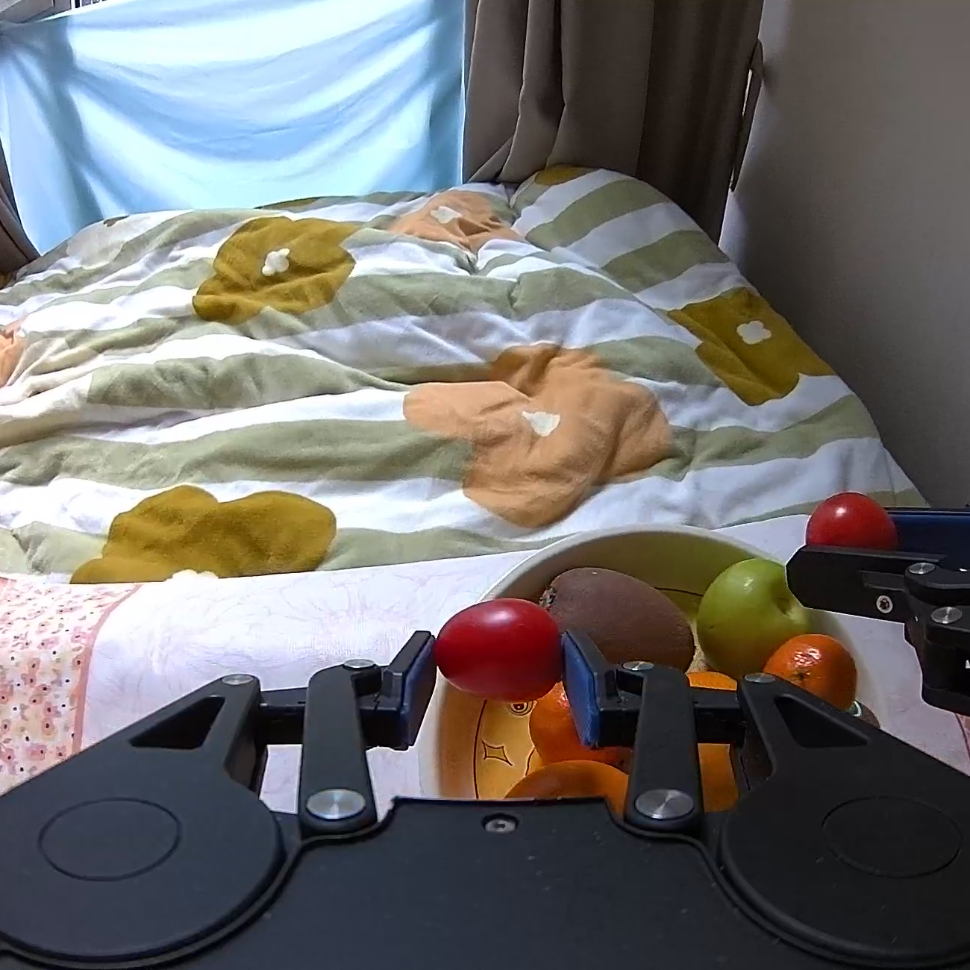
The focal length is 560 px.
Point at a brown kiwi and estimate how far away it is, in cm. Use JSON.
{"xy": [630, 621], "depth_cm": 20.9}
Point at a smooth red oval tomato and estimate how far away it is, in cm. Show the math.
Pixel: (498, 648)
Edges: (497, 600), (497, 700)
Apparent size = 700 − 600 = 100 px
Actual size ≈ 2.8 cm
Depth = focal length × actual size / apparent size = 560 × 2.8 / 100 = 15.7 cm
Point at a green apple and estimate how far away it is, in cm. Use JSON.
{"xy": [751, 614], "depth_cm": 20.2}
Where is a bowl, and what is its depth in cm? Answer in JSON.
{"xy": [477, 752], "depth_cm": 20.5}
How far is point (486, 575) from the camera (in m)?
0.286
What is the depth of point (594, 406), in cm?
58.9
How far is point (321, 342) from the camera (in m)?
0.653
